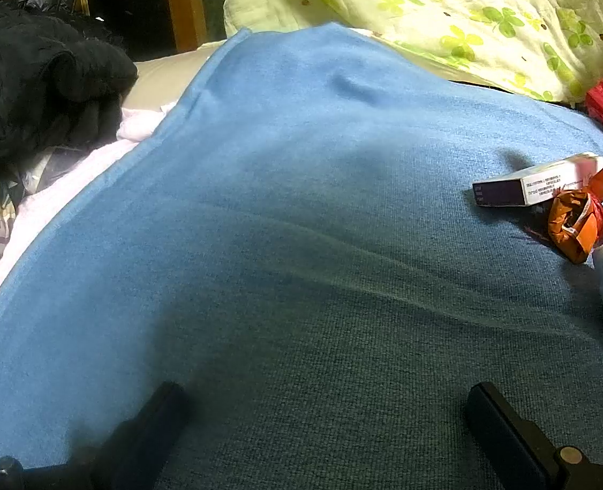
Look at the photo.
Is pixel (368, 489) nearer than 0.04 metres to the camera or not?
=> no
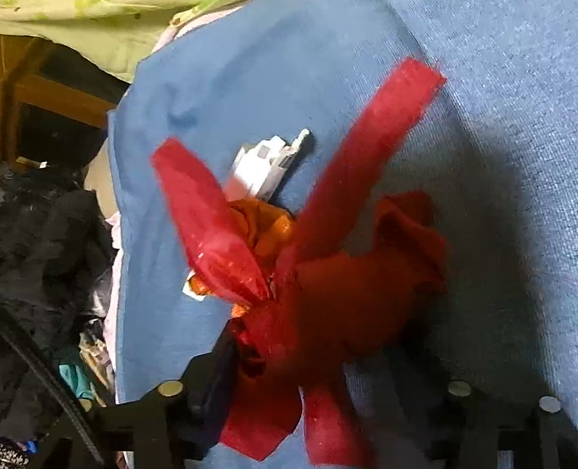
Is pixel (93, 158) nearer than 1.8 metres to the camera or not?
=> yes
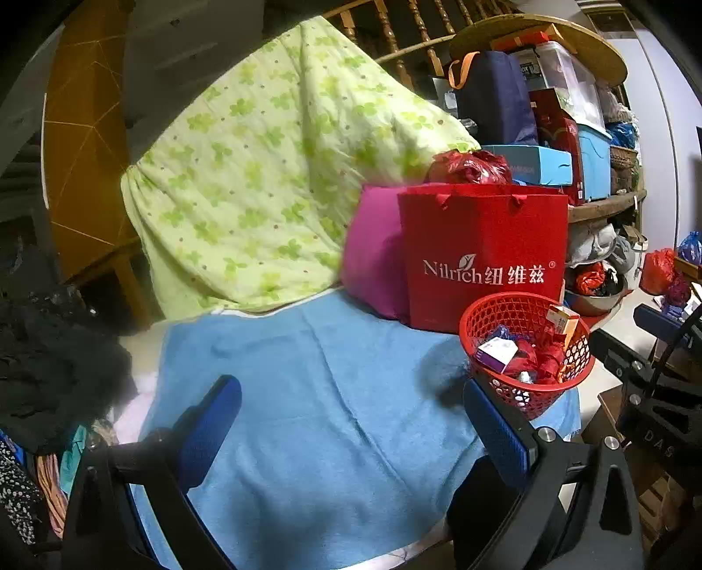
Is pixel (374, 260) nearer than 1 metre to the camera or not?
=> yes
